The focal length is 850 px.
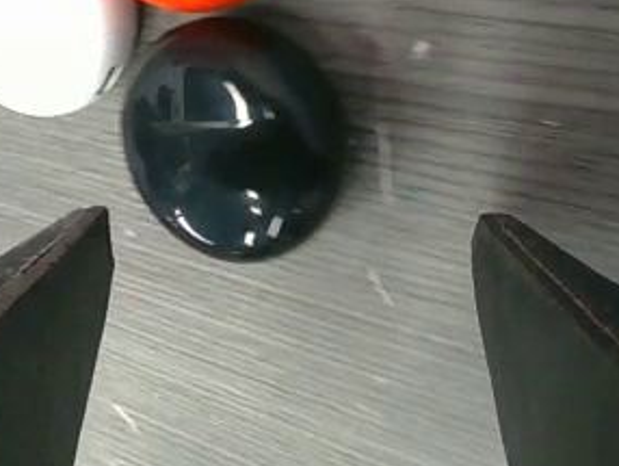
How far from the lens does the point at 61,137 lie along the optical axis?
0.209 meters

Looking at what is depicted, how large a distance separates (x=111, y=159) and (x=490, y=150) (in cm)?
9.4

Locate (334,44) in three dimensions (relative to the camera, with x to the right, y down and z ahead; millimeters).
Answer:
(5, -36, 160)

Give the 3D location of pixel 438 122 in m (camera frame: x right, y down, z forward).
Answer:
(0.024, -0.020, 0.156)

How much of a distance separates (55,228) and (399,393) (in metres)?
0.085

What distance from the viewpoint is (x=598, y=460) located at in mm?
91

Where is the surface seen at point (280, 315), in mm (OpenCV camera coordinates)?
(-7, 18, 194)

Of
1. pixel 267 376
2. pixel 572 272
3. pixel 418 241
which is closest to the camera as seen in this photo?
pixel 572 272

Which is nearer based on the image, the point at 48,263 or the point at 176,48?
the point at 48,263

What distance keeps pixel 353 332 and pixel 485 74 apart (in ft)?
0.214

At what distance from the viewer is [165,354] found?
0.219 meters

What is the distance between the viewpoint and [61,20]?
0.550 ft

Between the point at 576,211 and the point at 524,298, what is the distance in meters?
0.037

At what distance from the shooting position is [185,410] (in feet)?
0.732

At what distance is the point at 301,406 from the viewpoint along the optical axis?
0.202 m

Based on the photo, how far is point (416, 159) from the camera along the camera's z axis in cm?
16.1

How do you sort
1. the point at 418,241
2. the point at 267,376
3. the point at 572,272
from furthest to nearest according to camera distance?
1. the point at 267,376
2. the point at 418,241
3. the point at 572,272

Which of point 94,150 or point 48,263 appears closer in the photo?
point 48,263

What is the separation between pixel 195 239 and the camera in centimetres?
16.6

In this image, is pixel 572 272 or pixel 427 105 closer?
pixel 572 272

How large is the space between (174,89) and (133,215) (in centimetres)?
5.7

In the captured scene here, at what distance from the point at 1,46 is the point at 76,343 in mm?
81

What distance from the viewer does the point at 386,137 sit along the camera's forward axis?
0.163 m
